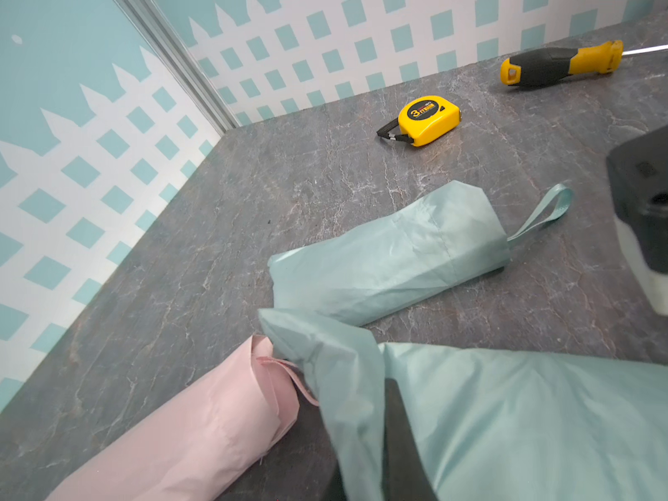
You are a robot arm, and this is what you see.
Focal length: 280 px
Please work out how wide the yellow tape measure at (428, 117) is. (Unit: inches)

2.8 in

